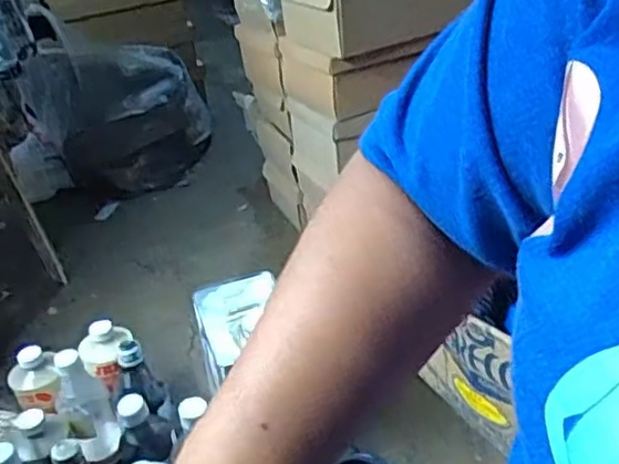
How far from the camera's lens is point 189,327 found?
1149 millimetres

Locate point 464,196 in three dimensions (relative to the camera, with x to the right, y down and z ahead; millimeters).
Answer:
(64, -15, 289)

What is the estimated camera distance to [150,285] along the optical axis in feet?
4.175

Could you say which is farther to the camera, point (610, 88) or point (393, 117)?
point (393, 117)

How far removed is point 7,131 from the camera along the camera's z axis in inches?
44.13

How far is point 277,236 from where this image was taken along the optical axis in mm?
1385

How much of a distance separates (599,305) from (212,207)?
1.449m

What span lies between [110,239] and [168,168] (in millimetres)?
246

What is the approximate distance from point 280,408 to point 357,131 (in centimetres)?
84.8

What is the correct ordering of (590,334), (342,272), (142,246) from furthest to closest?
(142,246)
(342,272)
(590,334)

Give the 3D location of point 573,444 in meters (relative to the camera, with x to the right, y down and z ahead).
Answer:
(0.066, 0.053, 0.175)

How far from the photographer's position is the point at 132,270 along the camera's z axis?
1.341m

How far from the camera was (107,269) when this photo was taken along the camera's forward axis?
4.491 feet

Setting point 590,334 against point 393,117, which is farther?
point 393,117

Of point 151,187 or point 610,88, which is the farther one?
point 151,187

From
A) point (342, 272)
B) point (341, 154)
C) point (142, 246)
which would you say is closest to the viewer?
point (342, 272)

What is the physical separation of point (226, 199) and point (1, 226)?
48.8 centimetres

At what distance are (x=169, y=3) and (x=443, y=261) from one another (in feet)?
5.359

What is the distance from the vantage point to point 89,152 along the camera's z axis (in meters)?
1.567

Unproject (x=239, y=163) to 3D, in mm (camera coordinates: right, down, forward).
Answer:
(-167, -164, 1655)

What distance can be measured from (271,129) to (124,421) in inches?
27.07

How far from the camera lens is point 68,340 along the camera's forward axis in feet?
3.904

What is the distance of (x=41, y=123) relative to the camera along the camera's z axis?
1.580 m
